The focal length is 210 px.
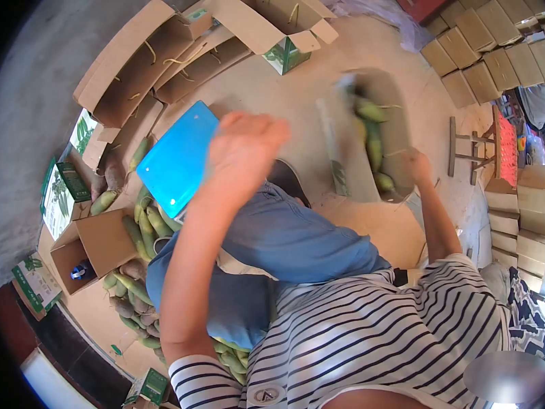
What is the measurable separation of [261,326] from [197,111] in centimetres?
61.8

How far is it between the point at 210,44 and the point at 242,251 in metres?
0.63

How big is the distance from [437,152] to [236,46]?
0.98 metres

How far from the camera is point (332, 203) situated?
0.73 metres

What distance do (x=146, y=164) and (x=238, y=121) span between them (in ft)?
1.82

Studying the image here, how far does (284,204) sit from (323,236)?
9.7 cm

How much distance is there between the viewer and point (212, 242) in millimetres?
220

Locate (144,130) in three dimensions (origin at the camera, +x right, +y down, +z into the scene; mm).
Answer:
(-519, -287, 689)

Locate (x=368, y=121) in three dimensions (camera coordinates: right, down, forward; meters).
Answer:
(0.292, -0.257, 0.563)

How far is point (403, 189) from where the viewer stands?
50.5 cm

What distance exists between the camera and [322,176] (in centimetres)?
71.3

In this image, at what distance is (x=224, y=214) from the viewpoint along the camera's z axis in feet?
0.70

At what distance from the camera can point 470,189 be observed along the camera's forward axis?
0.74 m

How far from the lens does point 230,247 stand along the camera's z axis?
0.967 feet

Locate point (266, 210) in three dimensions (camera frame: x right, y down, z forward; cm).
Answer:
(-0.9, 0.9, 30.4)

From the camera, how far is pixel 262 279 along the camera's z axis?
1.508 feet

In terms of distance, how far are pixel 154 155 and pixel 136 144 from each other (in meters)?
0.20

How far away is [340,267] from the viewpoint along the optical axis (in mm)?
368
